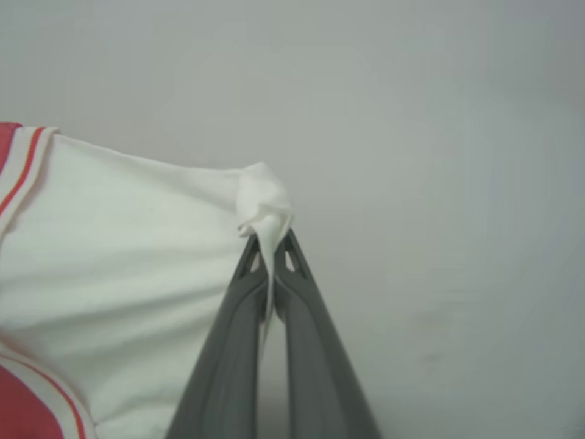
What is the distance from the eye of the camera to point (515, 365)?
55.2 centimetres

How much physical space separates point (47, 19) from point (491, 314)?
73.7cm

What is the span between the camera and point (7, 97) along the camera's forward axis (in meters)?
0.295

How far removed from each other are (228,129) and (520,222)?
0.442m

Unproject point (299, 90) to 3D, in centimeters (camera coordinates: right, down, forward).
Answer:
(0.8, -14.9, 34.1)

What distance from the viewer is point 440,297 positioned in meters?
0.474

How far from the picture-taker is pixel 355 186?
1.302 ft

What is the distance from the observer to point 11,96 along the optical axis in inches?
11.62

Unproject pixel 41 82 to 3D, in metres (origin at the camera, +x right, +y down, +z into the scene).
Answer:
(-0.277, -0.152, 0.296)

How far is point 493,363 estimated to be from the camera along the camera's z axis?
0.547m

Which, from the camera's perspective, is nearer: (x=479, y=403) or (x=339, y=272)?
(x=339, y=272)

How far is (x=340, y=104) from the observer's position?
353mm

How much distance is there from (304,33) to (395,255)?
31.5 centimetres

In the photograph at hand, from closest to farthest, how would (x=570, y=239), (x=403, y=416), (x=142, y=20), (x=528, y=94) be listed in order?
(x=142, y=20), (x=528, y=94), (x=570, y=239), (x=403, y=416)

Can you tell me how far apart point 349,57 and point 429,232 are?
26.2 centimetres

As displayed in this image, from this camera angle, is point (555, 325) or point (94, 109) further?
point (555, 325)

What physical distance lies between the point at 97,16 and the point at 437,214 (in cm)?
48.2

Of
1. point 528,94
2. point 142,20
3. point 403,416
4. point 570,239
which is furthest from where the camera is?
point 403,416

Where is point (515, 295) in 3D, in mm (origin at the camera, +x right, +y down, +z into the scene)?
(367, 125, 506)

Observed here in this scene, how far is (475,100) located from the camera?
374 mm

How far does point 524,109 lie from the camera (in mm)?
388

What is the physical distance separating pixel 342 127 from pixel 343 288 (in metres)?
0.234
